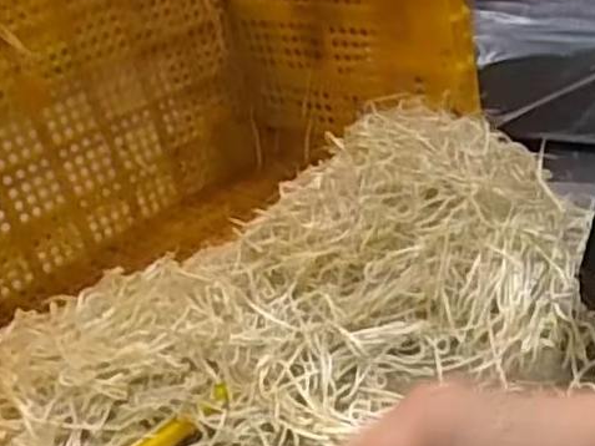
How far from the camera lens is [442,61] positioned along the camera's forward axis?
2.711ft

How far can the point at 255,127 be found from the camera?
1061mm

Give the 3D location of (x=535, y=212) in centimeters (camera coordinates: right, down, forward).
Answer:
(21.2, -1.0, 76.1)

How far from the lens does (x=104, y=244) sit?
950 mm

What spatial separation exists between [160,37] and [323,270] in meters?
0.372

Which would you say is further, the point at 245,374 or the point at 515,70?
the point at 515,70

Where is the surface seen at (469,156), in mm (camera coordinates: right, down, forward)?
(156, -61, 784)

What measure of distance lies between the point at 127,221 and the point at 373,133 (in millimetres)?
316

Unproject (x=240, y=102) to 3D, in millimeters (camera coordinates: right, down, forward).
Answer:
(-65, -140, 1047)

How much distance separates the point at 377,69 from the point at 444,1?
0.106 m

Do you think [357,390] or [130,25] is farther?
[130,25]

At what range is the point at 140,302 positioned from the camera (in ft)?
2.322

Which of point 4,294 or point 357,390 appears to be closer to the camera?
point 357,390

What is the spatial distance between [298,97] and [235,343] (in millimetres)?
392

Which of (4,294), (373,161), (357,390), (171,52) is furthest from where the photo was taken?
(171,52)

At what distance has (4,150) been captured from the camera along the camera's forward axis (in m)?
0.865

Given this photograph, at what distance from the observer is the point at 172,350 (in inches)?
26.23

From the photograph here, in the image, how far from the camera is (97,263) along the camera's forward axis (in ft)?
3.034

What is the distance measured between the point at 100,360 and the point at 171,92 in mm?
426

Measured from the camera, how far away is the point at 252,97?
3.446ft

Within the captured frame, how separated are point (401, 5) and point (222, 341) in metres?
0.372

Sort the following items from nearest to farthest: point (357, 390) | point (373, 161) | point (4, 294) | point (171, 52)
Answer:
point (357, 390) < point (373, 161) < point (4, 294) < point (171, 52)

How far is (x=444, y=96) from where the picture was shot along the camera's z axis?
32.72 inches
